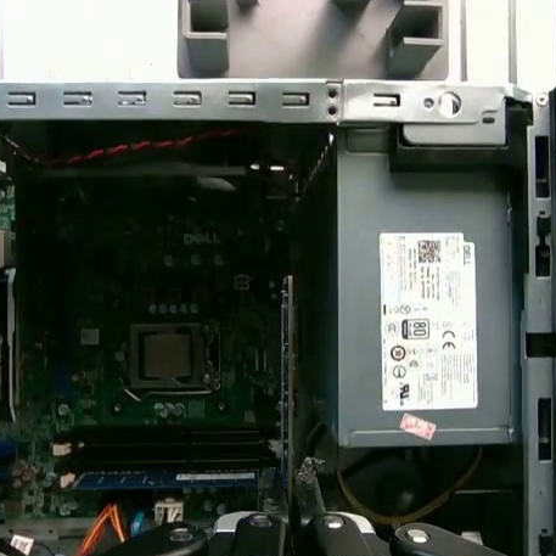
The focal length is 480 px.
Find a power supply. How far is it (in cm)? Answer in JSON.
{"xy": [423, 316], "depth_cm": 21.3}
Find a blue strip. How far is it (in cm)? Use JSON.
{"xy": [175, 478], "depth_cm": 33.0}
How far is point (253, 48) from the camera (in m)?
0.361
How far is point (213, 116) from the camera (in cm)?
19.6
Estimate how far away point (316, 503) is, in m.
0.134
